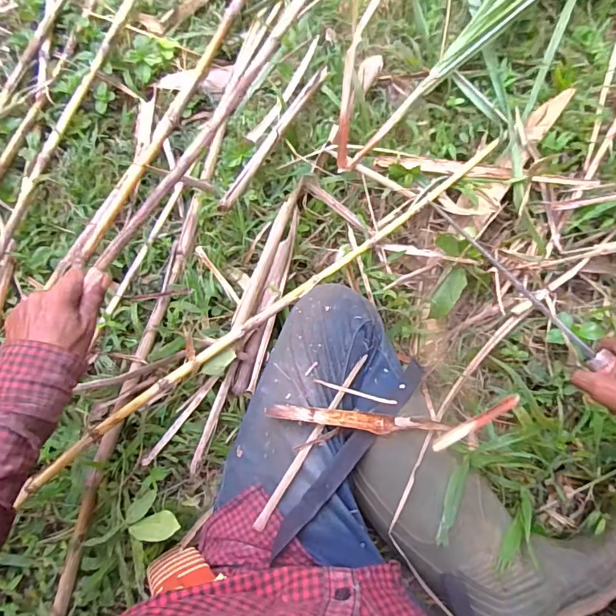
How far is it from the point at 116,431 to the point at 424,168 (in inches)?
22.20

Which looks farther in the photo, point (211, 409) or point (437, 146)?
point (437, 146)

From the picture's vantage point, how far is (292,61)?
2.420 ft

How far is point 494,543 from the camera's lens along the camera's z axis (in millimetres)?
532

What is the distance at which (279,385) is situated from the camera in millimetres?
549

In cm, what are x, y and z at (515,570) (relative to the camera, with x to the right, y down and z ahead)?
(23.5, 30.0, 52.8)

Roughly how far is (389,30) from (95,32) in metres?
0.49

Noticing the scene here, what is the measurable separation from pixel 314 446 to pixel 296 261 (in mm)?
281

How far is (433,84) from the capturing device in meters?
0.70

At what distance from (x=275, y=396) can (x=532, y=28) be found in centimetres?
72.9

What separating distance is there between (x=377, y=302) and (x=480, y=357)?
154mm

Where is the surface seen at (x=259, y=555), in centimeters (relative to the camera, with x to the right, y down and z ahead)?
(-5.3, 26.6, 48.6)

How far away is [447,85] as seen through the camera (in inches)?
28.55

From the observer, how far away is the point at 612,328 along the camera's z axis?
64.5cm

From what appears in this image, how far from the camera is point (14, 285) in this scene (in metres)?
0.64

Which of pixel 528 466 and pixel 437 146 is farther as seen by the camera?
pixel 437 146

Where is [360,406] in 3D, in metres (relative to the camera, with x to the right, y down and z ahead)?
(0.063, 0.120, 0.556)

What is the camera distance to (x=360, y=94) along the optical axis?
2.281 ft

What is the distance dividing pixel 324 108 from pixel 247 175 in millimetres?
204

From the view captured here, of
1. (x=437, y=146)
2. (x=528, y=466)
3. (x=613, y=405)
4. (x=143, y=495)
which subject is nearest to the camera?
(x=613, y=405)

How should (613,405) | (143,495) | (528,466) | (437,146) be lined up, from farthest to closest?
(437,146) → (528,466) → (143,495) → (613,405)

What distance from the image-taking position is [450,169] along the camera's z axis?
0.67 meters

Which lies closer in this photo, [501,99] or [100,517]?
[100,517]
